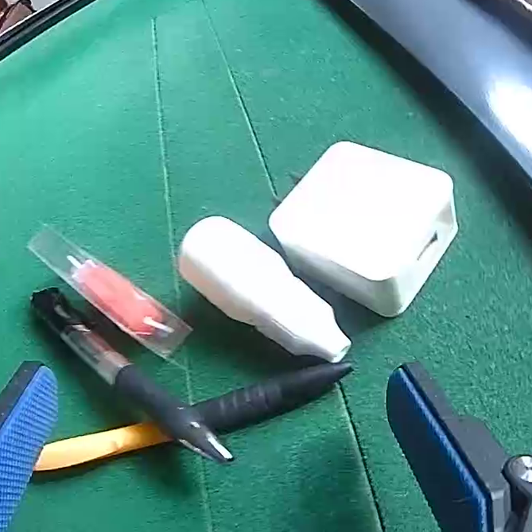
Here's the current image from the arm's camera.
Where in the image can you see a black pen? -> 137,382
